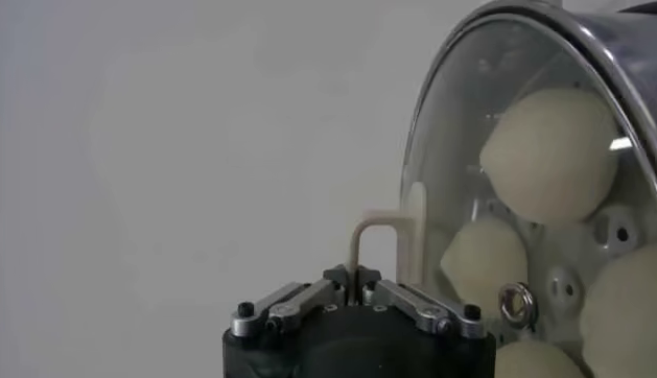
Need depth of the surface at column 60, row 213 from the camera. In centimetres, please. Answer in JSON.

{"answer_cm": 54.1}

I'd like the distance from the camera to the surface at column 120, row 108. In centimetres, please. Answer in JSON.

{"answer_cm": 54.4}

need distance the surface at column 452, row 13 to the surface at column 60, row 213
In centimetres, please. Answer in JSON.

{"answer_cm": 72.4}

Report the depth value at the surface at column 452, row 13. In centimetres, please. Answer in JSON.

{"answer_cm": 58.5}

Tell me how far into the scene the surface at column 54, row 95 sits, measured from the camera. In centimetres, please. Answer in JSON.

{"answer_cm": 53.4}

Estimate the distance between the camera and the surface at column 179, row 77. In centimetres, please. Answer in JSON.

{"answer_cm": 55.0}

Check: the surface at column 135, row 289 nearer than 20 centimeters to camera? Answer in JSON.

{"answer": false}

